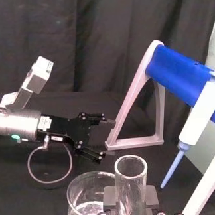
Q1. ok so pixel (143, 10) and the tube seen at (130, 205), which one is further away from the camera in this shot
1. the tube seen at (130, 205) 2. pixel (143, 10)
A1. 2

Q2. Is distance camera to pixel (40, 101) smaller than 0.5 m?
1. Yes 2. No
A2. 2

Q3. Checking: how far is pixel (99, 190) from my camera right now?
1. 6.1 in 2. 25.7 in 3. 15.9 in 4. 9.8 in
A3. 3

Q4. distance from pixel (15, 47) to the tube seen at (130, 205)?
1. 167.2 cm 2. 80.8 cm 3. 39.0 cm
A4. 2

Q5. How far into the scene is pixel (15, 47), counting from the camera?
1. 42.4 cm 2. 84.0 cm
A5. 2

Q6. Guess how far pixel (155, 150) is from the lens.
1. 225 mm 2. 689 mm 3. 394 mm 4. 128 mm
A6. 2

